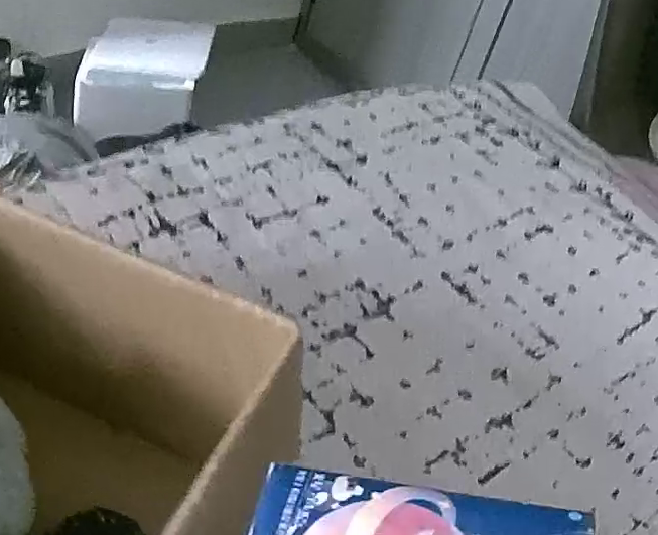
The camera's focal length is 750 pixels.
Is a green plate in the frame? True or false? false
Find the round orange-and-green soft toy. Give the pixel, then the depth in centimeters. not in the image
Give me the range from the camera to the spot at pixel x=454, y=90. approx. 54.4 centimetres
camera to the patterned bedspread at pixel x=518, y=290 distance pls approx. 38.9 centimetres
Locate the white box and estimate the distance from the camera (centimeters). x=140, y=74, 114.6 centimetres
